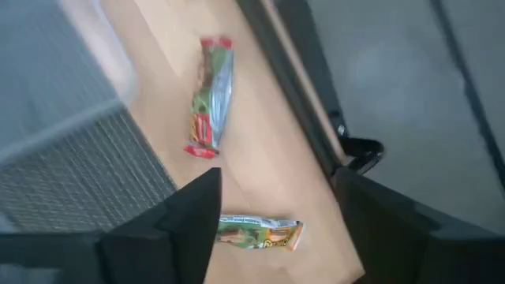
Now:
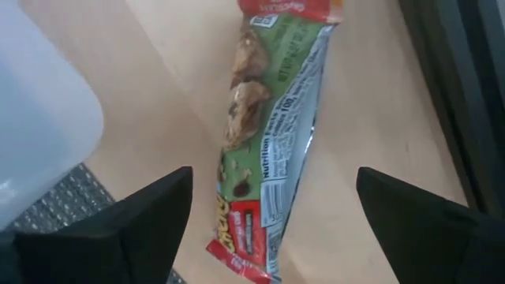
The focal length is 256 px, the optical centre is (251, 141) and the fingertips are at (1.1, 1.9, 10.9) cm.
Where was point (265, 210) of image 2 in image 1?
[211, 119]
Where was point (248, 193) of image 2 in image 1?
[204, 111]
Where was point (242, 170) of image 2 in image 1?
[202, 102]
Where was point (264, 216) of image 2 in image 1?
[211, 121]
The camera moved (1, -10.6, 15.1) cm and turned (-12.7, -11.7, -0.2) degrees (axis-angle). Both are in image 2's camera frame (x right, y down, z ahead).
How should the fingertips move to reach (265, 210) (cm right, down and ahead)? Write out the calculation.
Match in image 1: (211, 119)
Lens distortion: small
With the camera's turn undone = (211, 119) rotated by (12.7, 11.7, 0.2) degrees = (263, 60)
Disparity in y = 60 - 210 = -150 px
Pixels from centre = 60 - 141 = -81 px
Depth = (focal length * move down - pixels from centre * move ahead) / disparity = (256 * (-10.6) - (-81) * 15.1) / (-150) = (-2713.6 - (-1223.1)) / (-150) = -1490.5 / (-150) = 9.9 cm
Right of the camera = (x - centre x) * depth / focal length = (265 - 251) * 9.9 / 256 = 0.5 cm
Down from the camera = (y - centre y) * depth / focal length = (210 - 141) * 9.9 / 256 = 2.7 cm
From the fingertips = (right, down, depth) - fingertips = (0.5, 2.7, 9.9) - (1.1, 1.9, 10.9) = (-0.6, 0.8, -1.0) cm
Between the fingers? yes
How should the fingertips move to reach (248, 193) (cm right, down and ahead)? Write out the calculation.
Match in image 1: (204, 111)
Lens distortion: small
With the camera's turn undone = (204, 111) rotated by (12.7, 11.7, 0.2) degrees = (256, 52)
Disparity in y = 52 - 193 = -141 px
Pixels from centre = 52 - 141 = -89 px
Depth = (focal length * move down - pixels from centre * move ahead) / disparity = (256 * (-10.6) - (-89) * 15.1) / (-141) = (-2713.6 - (-1343.9)) / (-141) = -1369.7 / (-141) = 9.7 cm
Right of the camera = (x - centre x) * depth / focal length = (248 - 251) * 9.7 / 256 = -0.1 cm
Down from the camera = (y - centre y) * depth / focal length = (193 - 141) * 9.7 / 256 = 2.0 cm
From the fingertips = (right, down, depth) - fingertips = (-0.1, 2.0, 9.7) - (1.1, 1.9, 10.9) = (-1.2, 0.1, -1.2) cm
Between the fingers? yes
